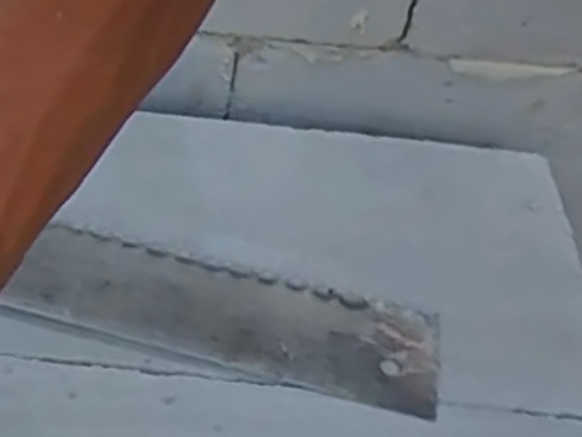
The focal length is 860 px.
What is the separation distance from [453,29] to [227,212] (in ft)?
0.650

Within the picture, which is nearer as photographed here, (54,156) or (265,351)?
(54,156)

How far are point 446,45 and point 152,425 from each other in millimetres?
325

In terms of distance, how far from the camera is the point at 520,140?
66.0 centimetres

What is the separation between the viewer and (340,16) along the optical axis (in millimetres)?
569

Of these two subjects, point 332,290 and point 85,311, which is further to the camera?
point 332,290

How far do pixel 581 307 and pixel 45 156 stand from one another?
0.348 metres

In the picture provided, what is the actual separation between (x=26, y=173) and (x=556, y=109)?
1.493 feet

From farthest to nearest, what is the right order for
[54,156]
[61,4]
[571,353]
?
[571,353] → [54,156] → [61,4]

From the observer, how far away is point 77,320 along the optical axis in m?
0.449

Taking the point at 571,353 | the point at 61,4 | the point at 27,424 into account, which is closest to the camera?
the point at 61,4

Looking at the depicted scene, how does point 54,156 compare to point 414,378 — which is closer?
point 54,156

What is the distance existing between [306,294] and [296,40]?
0.605ft

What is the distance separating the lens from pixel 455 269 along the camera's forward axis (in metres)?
0.529

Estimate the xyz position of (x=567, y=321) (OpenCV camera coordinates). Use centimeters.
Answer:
(14.9, 5.6, 51.4)

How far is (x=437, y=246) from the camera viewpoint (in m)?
0.542

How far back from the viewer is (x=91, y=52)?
0.266 metres

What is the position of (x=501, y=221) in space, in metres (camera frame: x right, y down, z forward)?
(0.126, 0.001, 0.562)

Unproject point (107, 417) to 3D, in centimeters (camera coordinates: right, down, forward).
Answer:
(-8.9, 9.7, 41.7)

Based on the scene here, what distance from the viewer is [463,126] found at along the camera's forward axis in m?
0.650

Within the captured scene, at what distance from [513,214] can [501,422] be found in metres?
0.150

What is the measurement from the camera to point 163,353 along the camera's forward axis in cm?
44.9

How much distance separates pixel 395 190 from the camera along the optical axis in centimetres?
56.7
